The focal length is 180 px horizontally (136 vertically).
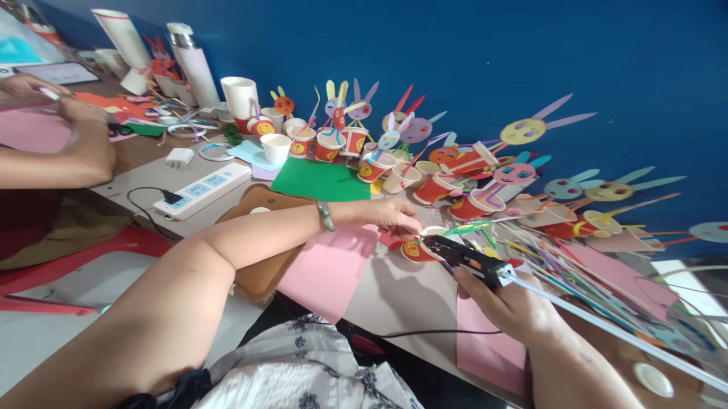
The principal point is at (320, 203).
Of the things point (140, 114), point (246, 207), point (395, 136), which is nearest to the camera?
point (246, 207)

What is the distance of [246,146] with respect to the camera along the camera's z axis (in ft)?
1.633

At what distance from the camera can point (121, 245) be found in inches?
23.69

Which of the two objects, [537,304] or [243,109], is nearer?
[537,304]

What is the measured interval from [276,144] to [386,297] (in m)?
0.467

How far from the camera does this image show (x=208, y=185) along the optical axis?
1.172ft

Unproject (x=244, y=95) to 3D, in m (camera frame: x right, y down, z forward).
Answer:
(-0.175, -0.333, 0.419)

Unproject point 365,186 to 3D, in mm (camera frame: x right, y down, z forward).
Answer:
(114, -58, 460)

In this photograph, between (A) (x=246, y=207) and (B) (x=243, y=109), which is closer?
(A) (x=246, y=207)

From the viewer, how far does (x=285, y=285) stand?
0.285 m

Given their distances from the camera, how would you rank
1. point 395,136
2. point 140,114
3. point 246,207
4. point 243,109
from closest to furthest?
1. point 246,207
2. point 395,136
3. point 243,109
4. point 140,114

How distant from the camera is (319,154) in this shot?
479mm

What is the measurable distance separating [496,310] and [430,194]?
30.5 centimetres

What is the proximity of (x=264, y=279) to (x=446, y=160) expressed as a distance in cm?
47.4

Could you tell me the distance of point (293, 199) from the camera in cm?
32.2

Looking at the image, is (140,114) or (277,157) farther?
(140,114)

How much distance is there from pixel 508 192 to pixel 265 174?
57.7 centimetres

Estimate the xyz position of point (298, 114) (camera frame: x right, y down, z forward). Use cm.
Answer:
(-6.4, -34.5, 52.4)

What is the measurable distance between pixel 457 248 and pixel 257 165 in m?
0.448

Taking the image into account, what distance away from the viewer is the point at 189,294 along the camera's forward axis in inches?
6.91

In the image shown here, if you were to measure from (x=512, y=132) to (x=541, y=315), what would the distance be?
1.283 ft

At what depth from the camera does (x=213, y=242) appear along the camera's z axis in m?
0.235

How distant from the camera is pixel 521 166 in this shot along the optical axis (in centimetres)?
35.7
